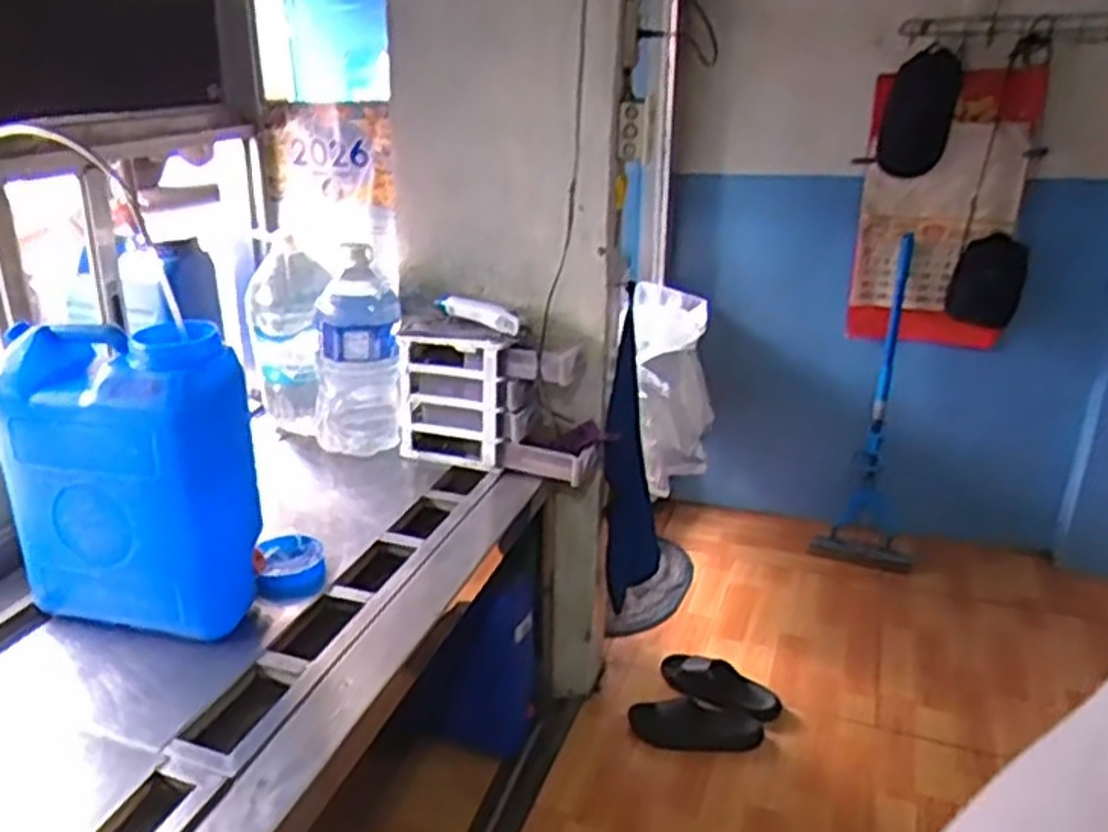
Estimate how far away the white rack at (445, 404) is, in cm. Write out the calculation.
Opposite edges: (454, 336), (455, 466)
Real size ≈ 24.5 cm
Size in pixels = √((455 - 454)² + (466 - 336)²) = 130 px
Focal length ≈ 900 px
Depth = focal length · real size / size in pixels = 900 · 24.5 / 130 = 169.6 cm
